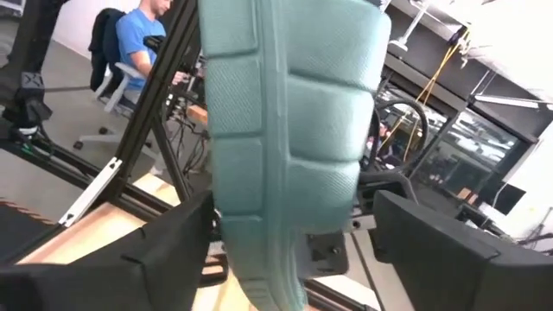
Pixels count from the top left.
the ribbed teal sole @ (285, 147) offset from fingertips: Left: 0.7 centimetres; up: 2.6 centimetres; back: 1.2 centimetres
